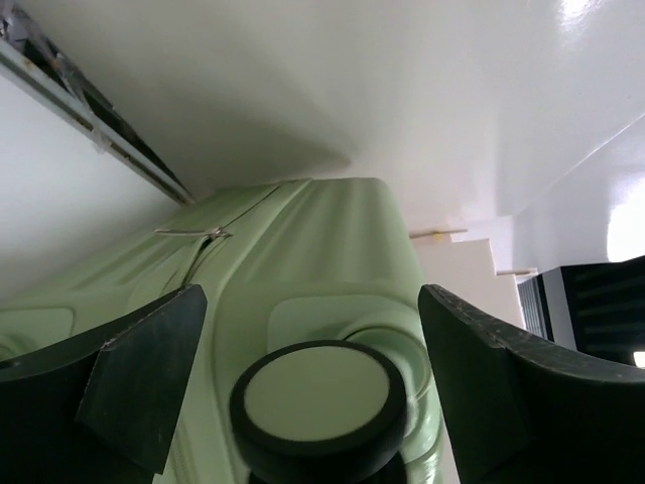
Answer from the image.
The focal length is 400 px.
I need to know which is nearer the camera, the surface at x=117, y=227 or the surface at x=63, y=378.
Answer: surface at x=63, y=378
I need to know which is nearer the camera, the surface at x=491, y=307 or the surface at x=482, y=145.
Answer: surface at x=482, y=145
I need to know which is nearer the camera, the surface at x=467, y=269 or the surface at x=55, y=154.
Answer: surface at x=55, y=154
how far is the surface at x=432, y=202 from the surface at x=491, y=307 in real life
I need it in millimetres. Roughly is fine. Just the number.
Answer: 268
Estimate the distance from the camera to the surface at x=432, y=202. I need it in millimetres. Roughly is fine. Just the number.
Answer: 667
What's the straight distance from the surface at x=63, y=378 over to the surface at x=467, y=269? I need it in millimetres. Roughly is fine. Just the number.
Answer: 805
